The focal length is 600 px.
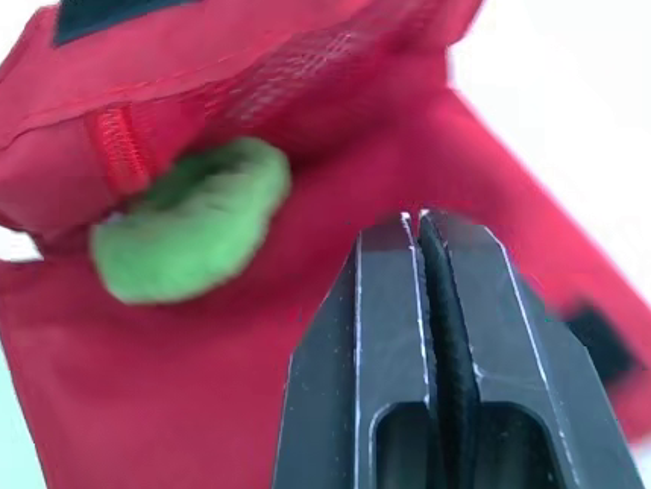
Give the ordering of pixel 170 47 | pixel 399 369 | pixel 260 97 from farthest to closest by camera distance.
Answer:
pixel 260 97 → pixel 170 47 → pixel 399 369

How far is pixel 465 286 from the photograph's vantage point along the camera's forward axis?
0.227ft

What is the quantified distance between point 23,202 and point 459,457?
0.454 ft

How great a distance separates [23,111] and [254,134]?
2.80 inches

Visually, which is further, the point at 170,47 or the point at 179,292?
the point at 179,292

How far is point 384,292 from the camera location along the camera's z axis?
0.07 m

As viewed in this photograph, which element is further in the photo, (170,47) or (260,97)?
(260,97)

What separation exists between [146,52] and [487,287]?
0.10 metres

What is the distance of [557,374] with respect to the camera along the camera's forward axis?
0.201 feet

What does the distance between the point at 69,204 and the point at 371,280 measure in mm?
119

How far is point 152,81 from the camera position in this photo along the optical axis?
0.13 m

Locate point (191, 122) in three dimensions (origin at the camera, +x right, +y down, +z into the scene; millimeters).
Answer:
(-36, -34, 162)

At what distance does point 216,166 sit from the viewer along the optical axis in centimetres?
19.3

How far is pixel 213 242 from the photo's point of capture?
0.18m

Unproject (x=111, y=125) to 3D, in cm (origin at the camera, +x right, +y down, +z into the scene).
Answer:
(-5.2, -2.9, 14.5)

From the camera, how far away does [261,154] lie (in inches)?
7.80

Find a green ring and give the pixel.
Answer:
(191, 216)

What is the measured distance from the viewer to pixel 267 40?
0.12 m
